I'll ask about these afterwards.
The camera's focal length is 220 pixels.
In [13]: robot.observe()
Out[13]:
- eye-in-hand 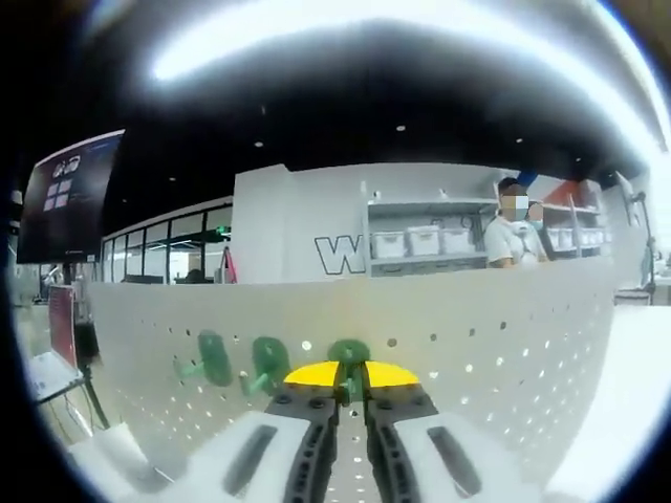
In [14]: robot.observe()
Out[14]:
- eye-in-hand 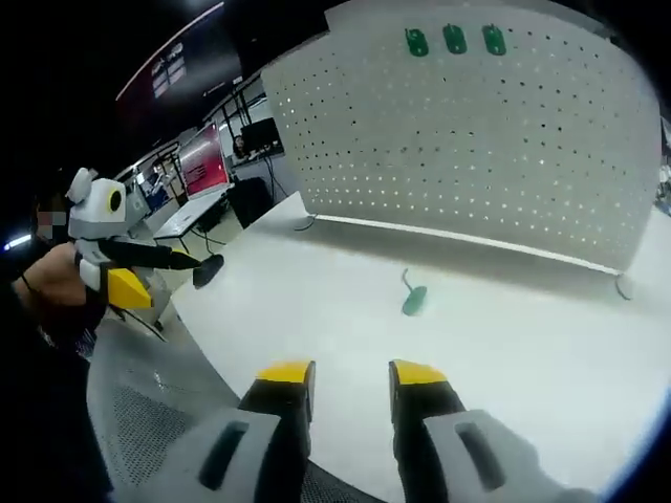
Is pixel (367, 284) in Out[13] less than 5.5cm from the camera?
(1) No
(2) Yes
(1) No
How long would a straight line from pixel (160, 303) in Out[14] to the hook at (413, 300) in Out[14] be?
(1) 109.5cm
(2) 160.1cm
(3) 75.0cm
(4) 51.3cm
(2) 160.1cm
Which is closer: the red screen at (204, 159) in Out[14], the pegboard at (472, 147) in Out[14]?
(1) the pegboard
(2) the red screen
(1) the pegboard
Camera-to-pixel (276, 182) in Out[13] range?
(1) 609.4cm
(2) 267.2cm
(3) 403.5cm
(2) 267.2cm
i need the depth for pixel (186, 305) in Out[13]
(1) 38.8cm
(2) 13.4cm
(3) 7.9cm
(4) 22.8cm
(2) 13.4cm
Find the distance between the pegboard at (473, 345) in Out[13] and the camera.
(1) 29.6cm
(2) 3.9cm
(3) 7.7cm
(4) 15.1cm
(4) 15.1cm
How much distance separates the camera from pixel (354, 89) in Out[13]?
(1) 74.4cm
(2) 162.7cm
(2) 162.7cm
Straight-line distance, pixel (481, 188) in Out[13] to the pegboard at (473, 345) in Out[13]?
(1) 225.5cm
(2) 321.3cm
(2) 321.3cm
